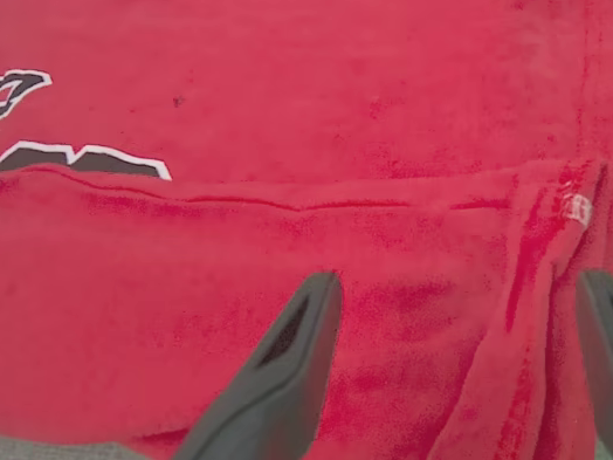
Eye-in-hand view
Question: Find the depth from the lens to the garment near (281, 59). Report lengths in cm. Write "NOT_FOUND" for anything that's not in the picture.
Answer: 21.5

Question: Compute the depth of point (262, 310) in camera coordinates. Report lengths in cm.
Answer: 15.9

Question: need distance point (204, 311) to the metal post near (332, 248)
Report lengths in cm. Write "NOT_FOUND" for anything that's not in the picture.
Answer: NOT_FOUND

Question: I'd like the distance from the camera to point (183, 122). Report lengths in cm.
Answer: 21.6

